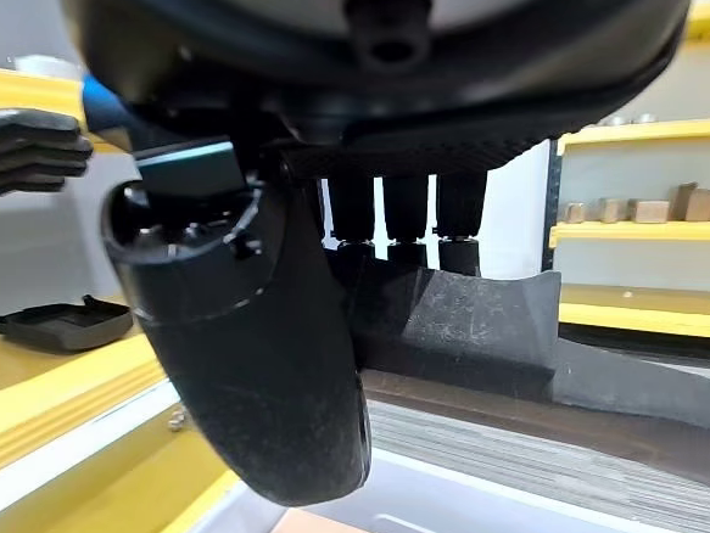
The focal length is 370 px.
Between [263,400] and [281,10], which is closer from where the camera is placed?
[281,10]

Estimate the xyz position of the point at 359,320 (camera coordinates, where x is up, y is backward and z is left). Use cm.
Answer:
(-1.3, -8.9, -0.1)

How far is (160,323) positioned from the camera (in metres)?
0.06

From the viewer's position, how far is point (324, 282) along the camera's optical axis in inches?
2.85

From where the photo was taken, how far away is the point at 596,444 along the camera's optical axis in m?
0.09

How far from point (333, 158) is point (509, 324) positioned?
0.191 feet

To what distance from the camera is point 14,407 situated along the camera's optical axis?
0.47m

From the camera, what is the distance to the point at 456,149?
0.08 m

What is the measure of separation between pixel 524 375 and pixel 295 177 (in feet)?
0.22

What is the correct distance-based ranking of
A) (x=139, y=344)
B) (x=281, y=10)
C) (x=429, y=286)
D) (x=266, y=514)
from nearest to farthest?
(x=281, y=10), (x=429, y=286), (x=266, y=514), (x=139, y=344)

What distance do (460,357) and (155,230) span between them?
0.223 feet

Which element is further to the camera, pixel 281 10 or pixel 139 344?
pixel 139 344

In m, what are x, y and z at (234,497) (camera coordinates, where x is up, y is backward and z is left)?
(-0.290, -0.466, 0.150)

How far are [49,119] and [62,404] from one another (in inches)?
17.58

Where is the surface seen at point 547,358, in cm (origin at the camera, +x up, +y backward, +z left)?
(-2.2, -8.5, -4.5)

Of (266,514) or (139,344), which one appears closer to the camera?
(266,514)

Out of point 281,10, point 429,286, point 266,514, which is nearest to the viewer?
point 281,10

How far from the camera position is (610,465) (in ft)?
3.30

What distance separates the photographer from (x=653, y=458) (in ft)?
0.29

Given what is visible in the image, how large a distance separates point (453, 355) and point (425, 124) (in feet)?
0.17

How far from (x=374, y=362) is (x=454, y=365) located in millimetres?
19

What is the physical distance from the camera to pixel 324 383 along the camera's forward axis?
0.08 metres

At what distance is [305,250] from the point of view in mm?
68
